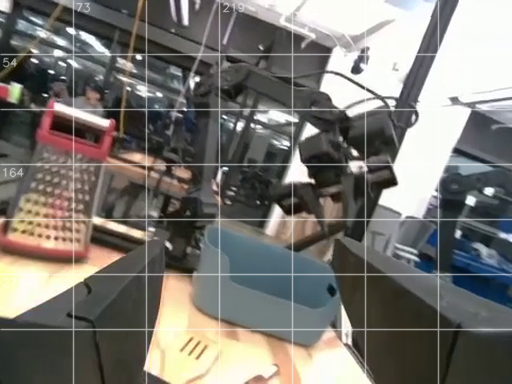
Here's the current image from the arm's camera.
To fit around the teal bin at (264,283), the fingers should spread 10.0 in.
